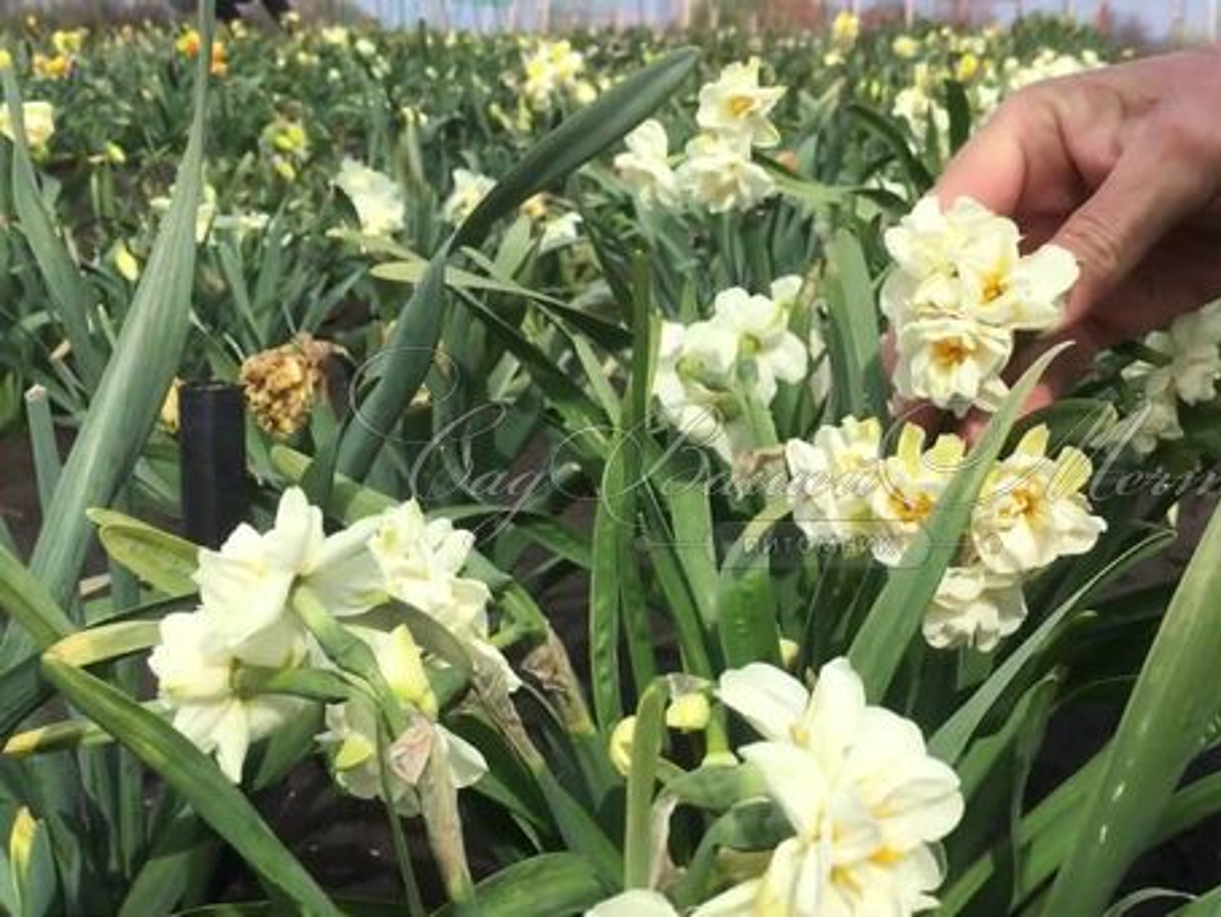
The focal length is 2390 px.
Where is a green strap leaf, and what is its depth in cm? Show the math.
Pixel: (931, 549)
Edges: (867, 695), (1060, 345)
Apparent size = sqrt((1060 - 867)**2 + (695 - 345)**2) = 400 px
Real size ~ 12.3 cm
Depth = focal length * real size / apparent size = 2390 * 12.3 / 400 = 73.5 cm
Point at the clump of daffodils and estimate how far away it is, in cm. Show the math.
Pixel: (286, 641)
Edges: (160, 641), (501, 654)
Apparent size = sqrt((501 - 160)**2 + (654 - 641)**2) = 341 px
Real size ~ 8.8 cm
Depth = focal length * real size / apparent size = 2390 * 8.8 / 341 = 61.7 cm
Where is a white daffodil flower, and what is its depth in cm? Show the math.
Pixel: (275, 576)
Edges: (205, 617), (372, 533)
Apparent size = sqrt((372 - 205)**2 + (617 - 533)**2) = 187 px
Real size ~ 4.7 cm
Depth = focal length * real size / apparent size = 2390 * 4.7 / 187 = 60.1 cm
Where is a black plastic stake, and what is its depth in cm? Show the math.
Pixel: (213, 461)
Edges: (211, 383), (213, 547)
Apparent size = sqrt((213 - 211)**2 + (547 - 383)**2) = 164 px
Real size ~ 5.2 cm
Depth = focal length * real size / apparent size = 2390 * 5.2 / 164 = 75.8 cm
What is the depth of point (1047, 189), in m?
0.974
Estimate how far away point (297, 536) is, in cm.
60.1
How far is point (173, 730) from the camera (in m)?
0.614
